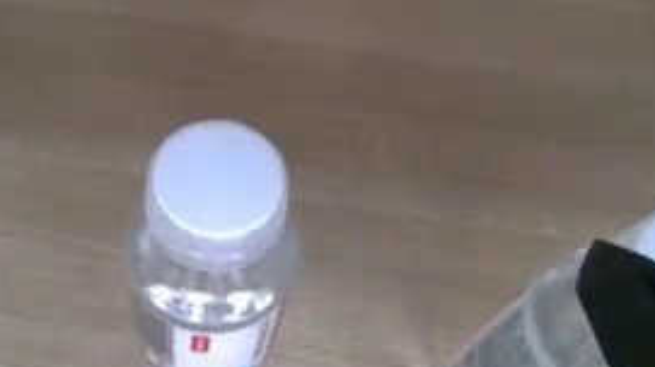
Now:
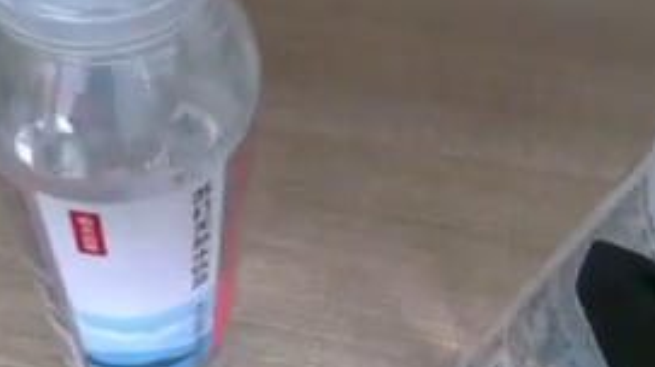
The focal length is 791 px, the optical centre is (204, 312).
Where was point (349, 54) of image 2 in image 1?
[344, 139]
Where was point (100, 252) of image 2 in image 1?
[204, 351]
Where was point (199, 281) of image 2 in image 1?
[254, 358]
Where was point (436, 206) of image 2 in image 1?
[409, 260]
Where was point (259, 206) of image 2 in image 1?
hidden
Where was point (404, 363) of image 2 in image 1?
out of view
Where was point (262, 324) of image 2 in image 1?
[282, 354]
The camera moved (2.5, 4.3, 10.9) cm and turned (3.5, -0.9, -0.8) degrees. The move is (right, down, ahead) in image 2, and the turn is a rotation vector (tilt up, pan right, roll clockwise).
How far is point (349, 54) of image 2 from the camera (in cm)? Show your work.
Match in image 1: (344, 139)
Lens distortion: small
Corrected for the turn = (344, 139) rotated by (-3.5, 0.9, 0.8) degrees = (357, 191)
Disparity in y = 191 - 54 = 137 px
Pixels from centre = 191 - 312 = -121 px
Depth = (focal length * move down - pixels from centre * move ahead) / disparity = (791 * 4.3 - (-121) * 10.9) / 137 = (3401.3 - (-1318.9)) / 137 = 4720.2 / 137 = 34.5 cm
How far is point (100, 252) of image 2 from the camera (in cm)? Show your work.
Match in image 1: (204, 351)
Lens distortion: small
Corrected for the turn = (204, 351) rotated by (-3.5, 0.9, 0.8) degrees = (216, 400)
Disparity in y = 400 - 252 = 148 px
Pixels from centre = 400 - 312 = 88 px
Depth = (focal length * move down - pixels from centre * move ahead) / disparity = (791 * 4.3 - 88 * 10.9) / 148 = (3401.3 - 959.2) / 148 = 2442.1 / 148 = 16.5 cm
